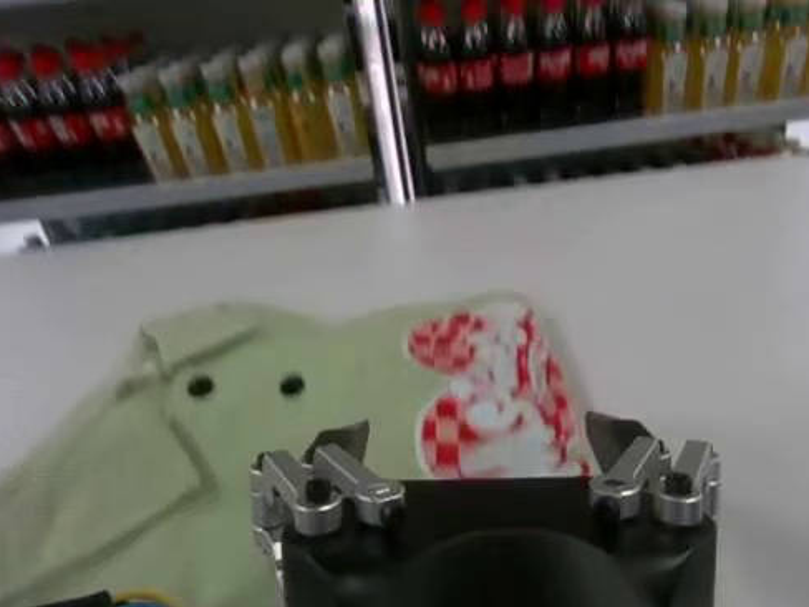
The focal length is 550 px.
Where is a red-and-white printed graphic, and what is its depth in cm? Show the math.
Position in the image: (496, 427)
Opposite edges: (432, 400), (565, 385)
Size in the image = sqrt((565 - 432)^2 + (400 - 385)^2) = 134 px
True size ≈ 7.8 cm
Distance from the camera = focal length * true size / size in the image = 550 * 7.8 / 134 = 32.0 cm
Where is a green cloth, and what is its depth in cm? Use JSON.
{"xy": [116, 513], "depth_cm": 27.3}
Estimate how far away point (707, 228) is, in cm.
48.1
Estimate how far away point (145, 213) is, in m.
1.284
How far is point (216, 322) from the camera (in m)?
0.408
